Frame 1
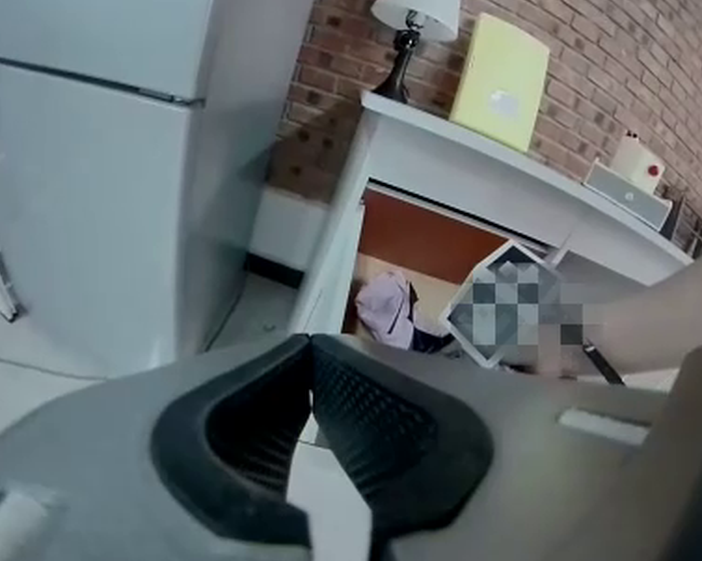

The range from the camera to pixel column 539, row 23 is 20.6 in.
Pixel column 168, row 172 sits 9.9 in from the camera.
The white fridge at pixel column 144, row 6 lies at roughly 5.4 in from the camera.
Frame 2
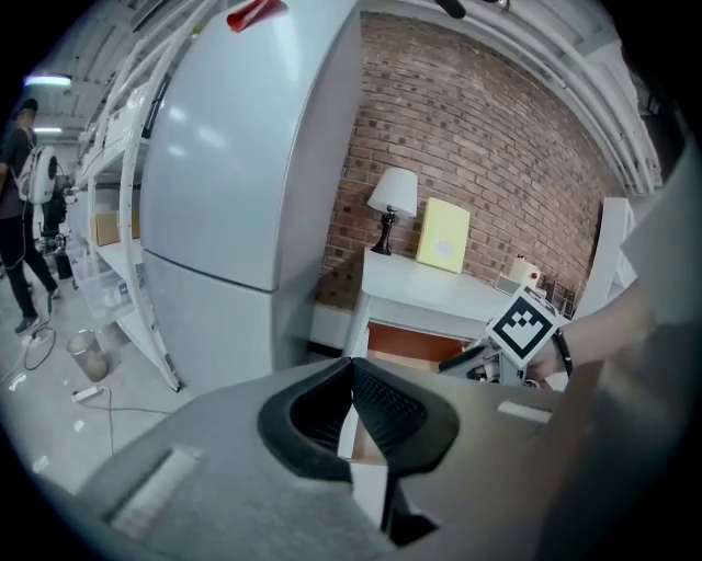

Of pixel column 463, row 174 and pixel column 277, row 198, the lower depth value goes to pixel column 277, row 198.
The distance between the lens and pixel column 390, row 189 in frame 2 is 23.1 in.
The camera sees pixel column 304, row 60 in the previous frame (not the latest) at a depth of 24.2 in.
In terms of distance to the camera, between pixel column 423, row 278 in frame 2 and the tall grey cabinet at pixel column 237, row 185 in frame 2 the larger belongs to pixel column 423, row 278 in frame 2.
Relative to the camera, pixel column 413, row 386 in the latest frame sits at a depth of 2.7 in.
